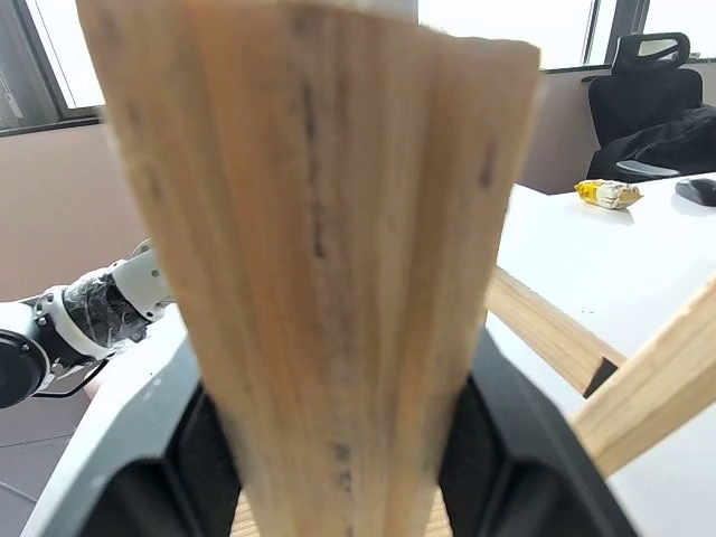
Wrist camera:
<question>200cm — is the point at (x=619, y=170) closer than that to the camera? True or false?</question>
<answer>True</answer>
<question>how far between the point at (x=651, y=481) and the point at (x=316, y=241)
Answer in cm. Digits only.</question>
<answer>31.2</answer>
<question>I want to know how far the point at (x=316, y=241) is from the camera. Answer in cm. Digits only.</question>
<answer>4.7</answer>
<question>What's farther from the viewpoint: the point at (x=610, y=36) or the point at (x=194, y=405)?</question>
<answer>point at (x=610, y=36)</answer>
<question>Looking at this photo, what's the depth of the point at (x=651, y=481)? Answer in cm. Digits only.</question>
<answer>22.9</answer>
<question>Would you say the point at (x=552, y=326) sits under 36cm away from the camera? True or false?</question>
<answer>True</answer>
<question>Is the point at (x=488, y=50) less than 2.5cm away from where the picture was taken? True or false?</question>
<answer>False</answer>
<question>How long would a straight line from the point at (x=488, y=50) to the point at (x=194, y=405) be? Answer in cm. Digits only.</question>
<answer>6.9</answer>
